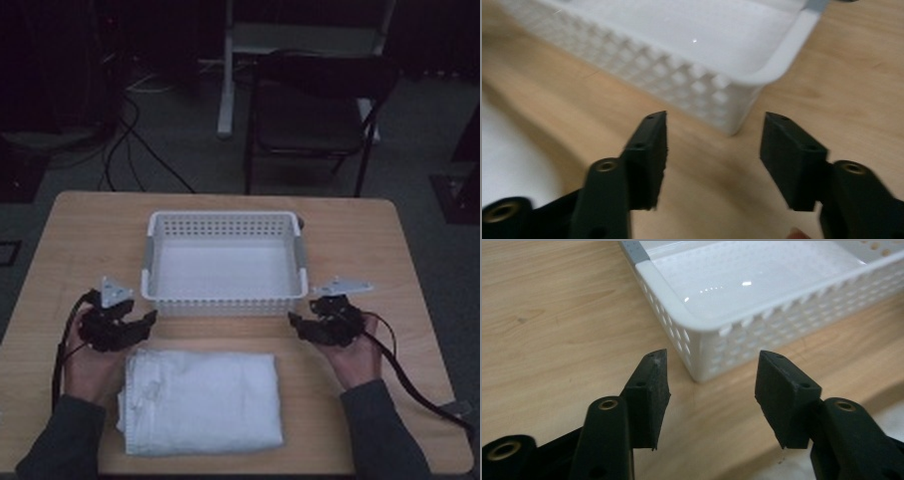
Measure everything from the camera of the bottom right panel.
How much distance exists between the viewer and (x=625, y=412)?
0.221ft

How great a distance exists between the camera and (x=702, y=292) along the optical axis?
0.774 feet

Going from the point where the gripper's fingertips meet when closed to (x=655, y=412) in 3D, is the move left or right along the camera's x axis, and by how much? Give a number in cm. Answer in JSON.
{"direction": "left", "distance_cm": 2.4}

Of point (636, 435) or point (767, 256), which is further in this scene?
point (767, 256)

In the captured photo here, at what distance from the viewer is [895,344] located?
20.7 centimetres

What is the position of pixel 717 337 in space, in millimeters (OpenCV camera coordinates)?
(14, -13, 123)

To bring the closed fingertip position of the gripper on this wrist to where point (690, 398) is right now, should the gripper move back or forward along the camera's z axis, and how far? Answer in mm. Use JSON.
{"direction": "forward", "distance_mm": 60}

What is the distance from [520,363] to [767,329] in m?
0.205

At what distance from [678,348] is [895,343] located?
0.210 metres

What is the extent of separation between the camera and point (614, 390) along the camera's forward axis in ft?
0.575

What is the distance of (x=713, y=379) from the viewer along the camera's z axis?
0.182 meters

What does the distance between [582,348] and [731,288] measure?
164 mm

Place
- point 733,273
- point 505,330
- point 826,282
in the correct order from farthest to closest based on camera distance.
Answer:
point 733,273
point 505,330
point 826,282

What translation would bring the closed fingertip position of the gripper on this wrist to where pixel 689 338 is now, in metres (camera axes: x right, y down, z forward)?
(-0.012, -0.020, 0.015)

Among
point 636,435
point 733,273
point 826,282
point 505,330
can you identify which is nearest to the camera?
point 636,435

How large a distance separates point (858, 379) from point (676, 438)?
163 millimetres

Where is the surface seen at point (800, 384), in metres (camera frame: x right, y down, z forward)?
(0.037, 0.008, 0.074)

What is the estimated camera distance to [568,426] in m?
0.160

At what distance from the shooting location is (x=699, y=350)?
129 millimetres

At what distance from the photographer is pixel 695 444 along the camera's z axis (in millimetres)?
156

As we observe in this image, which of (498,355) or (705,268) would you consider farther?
(705,268)

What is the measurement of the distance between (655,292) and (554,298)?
169 millimetres

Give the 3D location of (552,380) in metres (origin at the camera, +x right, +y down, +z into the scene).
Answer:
(-0.117, 0.017, 0.179)

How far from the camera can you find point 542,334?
0.202m

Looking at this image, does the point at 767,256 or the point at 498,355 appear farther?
the point at 767,256

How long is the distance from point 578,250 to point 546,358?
0.160 meters

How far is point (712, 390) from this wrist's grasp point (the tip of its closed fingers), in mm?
67
